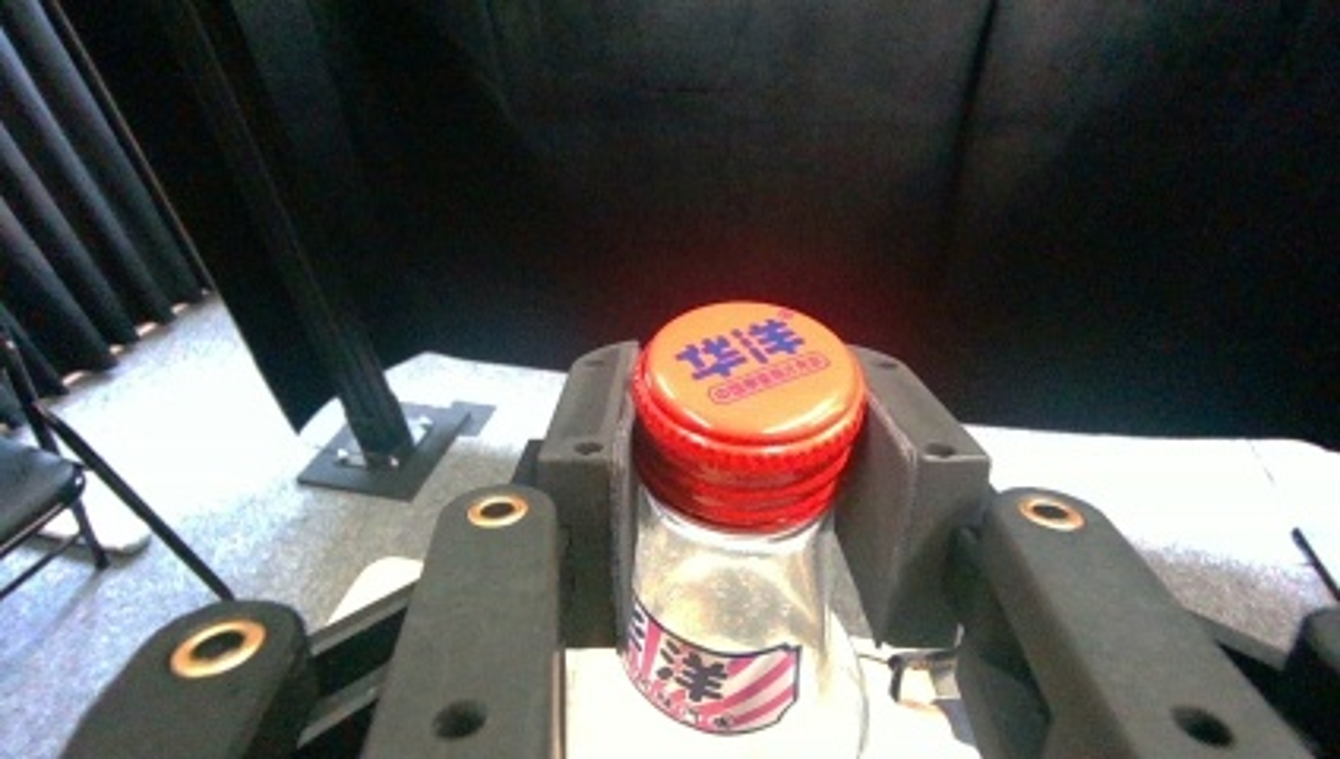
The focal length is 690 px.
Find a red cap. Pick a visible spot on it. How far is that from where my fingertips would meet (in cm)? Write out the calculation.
Where the fingertips would meet: pixel (728, 425), depth ≈ 11.4 cm
Red cap: pixel (747, 374), depth ≈ 9.1 cm
Ahead = object depth - fingertip depth = 9.1 - 11.4 = -2.3 cm
Right of the fingertips ≈ 0.1 cm
Down from the fingertips ≈ -0.8 cm
Distance = √(ahead² + right² + down²) = √((-2.3)² + 0.1² + (-0.8)²) = 2.4 cm
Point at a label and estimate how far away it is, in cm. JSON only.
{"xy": [718, 691], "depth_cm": 9.6}
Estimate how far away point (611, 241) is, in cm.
128.9
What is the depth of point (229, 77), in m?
1.081
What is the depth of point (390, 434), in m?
1.559
